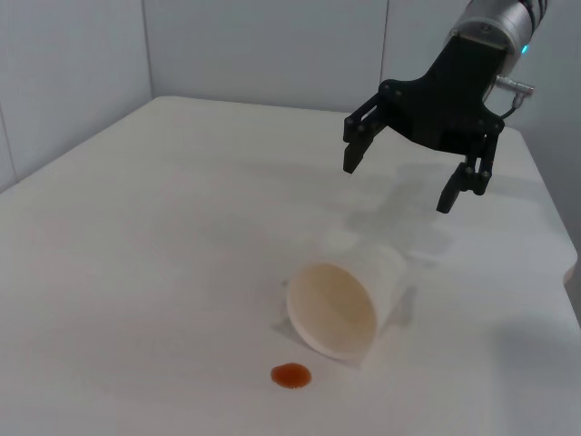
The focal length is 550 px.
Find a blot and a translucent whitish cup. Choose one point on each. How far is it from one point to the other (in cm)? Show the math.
Blot: pixel (291, 376), depth ≈ 37.5 cm
Translucent whitish cup: pixel (328, 318), depth ≈ 42.1 cm
Offset in the image plane ≈ 4.2 cm
Depth offset = 42.1 − 37.5 = 4.6 cm
Total distance = √(offset in the image plane² + depth offset²) = √(4.2² + 4.6²) = 6.2 cm
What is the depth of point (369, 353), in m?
0.40
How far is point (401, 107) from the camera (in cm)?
42.3
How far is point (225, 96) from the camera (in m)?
0.94
